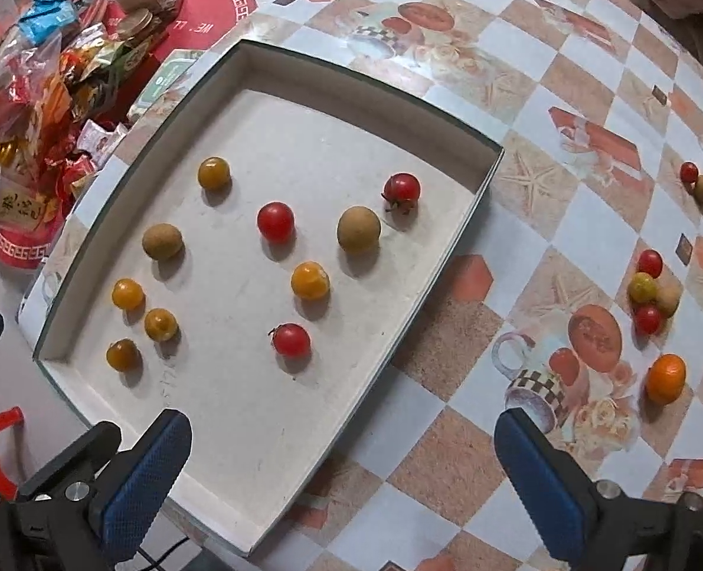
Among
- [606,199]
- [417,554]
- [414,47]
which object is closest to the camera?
[417,554]

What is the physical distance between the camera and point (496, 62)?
248mm

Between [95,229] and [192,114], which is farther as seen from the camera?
[192,114]

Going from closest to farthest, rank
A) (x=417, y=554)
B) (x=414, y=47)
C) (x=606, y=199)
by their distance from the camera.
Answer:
(x=417, y=554)
(x=606, y=199)
(x=414, y=47)

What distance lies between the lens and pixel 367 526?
7.80 inches

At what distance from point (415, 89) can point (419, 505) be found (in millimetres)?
295

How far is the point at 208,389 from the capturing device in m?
0.211

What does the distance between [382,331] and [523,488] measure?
0.139m

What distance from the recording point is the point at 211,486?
0.660 feet

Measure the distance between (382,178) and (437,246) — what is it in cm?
5.7

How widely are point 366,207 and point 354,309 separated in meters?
0.060

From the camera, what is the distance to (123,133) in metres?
0.424

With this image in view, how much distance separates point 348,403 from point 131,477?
0.152 meters

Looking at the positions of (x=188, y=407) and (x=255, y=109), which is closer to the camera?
(x=188, y=407)

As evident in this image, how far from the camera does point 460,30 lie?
0.255 meters

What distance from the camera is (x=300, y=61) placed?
22.2 centimetres

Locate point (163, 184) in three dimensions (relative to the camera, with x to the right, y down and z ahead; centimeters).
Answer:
(-14.0, -7.8, 24.0)

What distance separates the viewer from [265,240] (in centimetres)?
22.6

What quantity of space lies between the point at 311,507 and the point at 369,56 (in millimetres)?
337

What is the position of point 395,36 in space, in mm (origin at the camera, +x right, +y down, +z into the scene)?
(38, -215, 257)

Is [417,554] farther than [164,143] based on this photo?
No

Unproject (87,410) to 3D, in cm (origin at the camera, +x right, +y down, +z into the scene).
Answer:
(-18.4, 8.4, 19.2)

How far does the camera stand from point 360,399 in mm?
178
